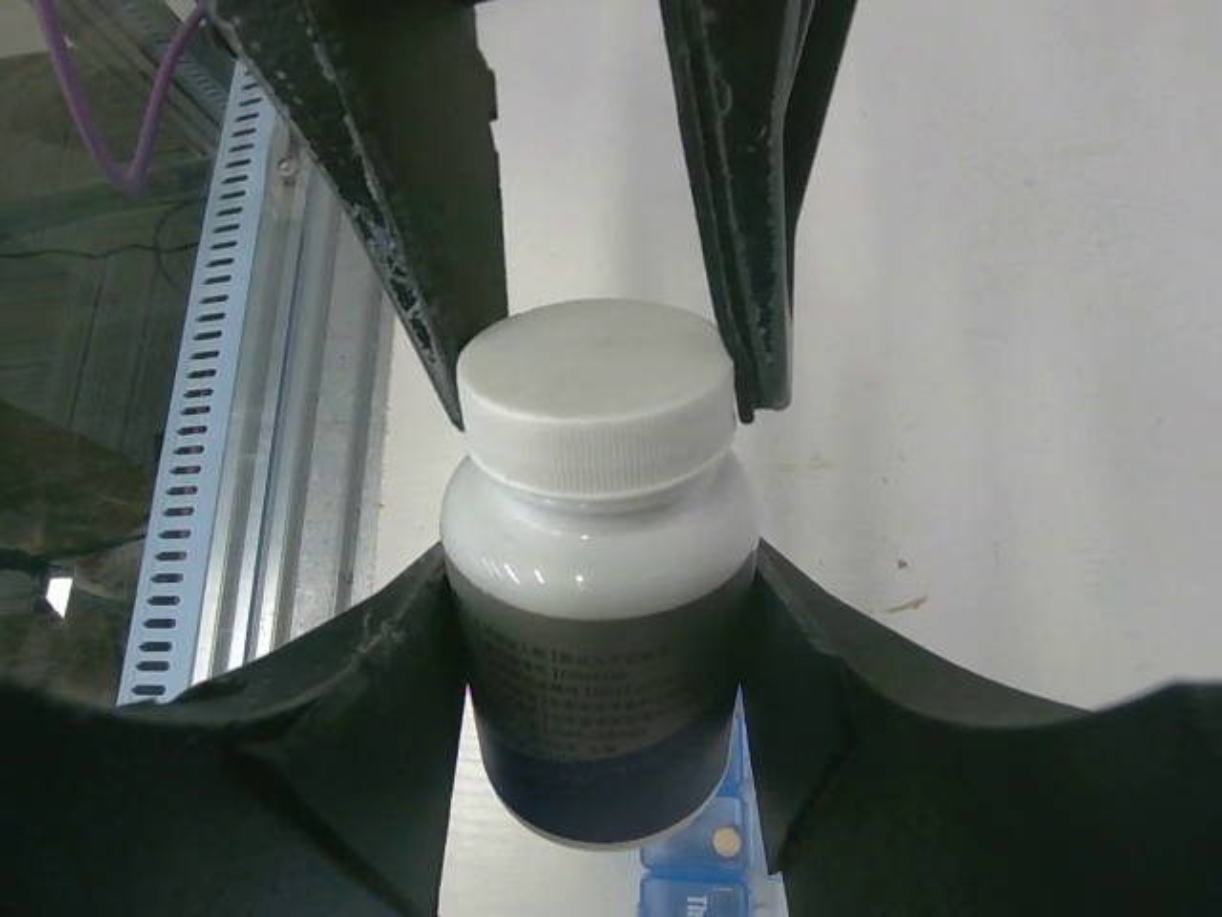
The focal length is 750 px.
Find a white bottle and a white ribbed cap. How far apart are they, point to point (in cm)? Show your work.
White bottle: at (600, 526), depth: about 9.8 cm
White ribbed cap: at (596, 400), depth: about 9.4 cm
Gap in the image plane: about 1.6 cm
Depth gap = 9.8 - 9.4 = 0.4 cm
Straight-line distance = sqrt(gap in the image plane^2 + depth gap^2) = sqrt(1.6^2 + 0.4^2) = 1.6 cm
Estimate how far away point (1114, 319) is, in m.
0.309
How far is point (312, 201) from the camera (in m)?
0.412
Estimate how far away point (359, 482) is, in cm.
35.7
